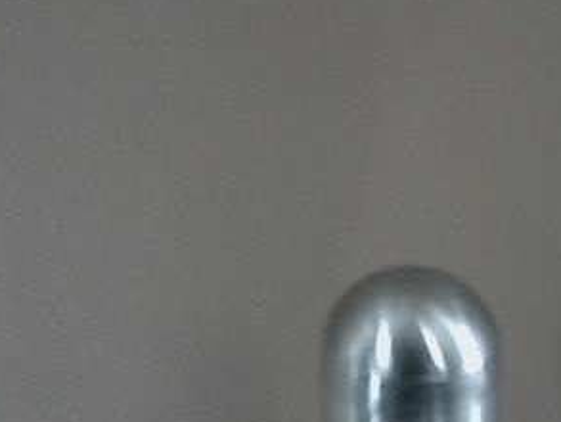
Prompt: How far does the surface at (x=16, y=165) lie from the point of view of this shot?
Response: Approx. 203 mm

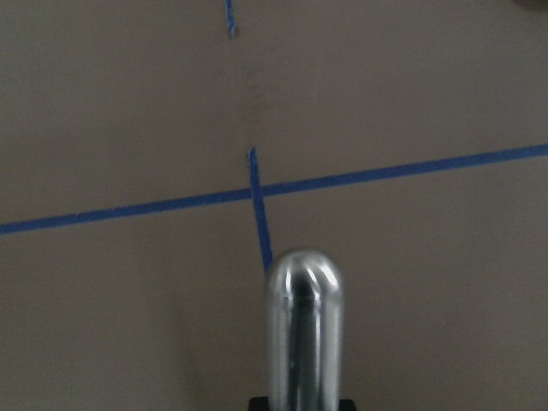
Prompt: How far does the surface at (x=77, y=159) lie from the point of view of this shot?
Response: Approx. 367 mm

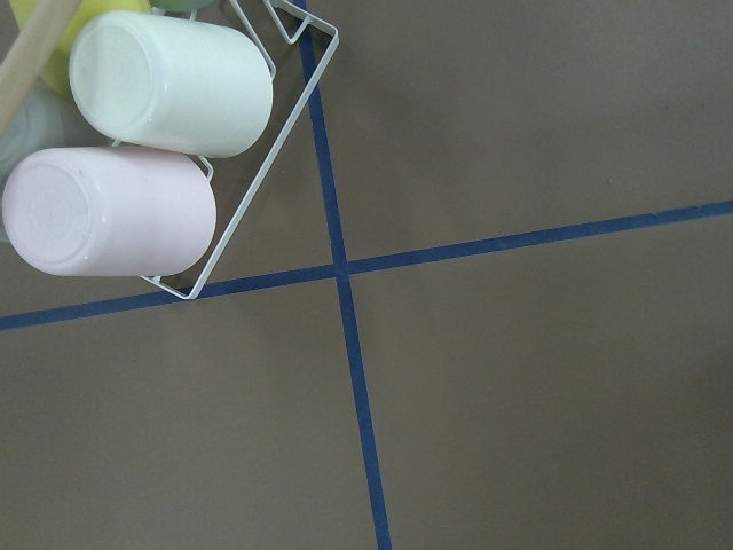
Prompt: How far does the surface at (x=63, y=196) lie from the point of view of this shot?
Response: Approx. 236 mm

